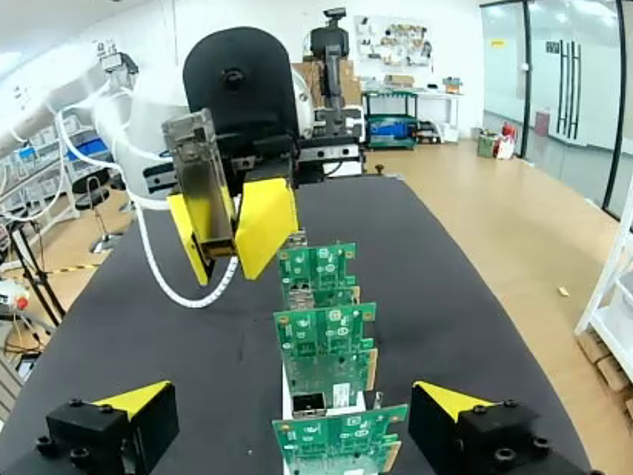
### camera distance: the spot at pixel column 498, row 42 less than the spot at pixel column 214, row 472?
no

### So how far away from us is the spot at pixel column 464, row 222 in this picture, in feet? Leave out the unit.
6.9

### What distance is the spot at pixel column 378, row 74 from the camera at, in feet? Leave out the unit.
11.7

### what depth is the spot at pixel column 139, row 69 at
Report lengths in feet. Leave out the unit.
10.4

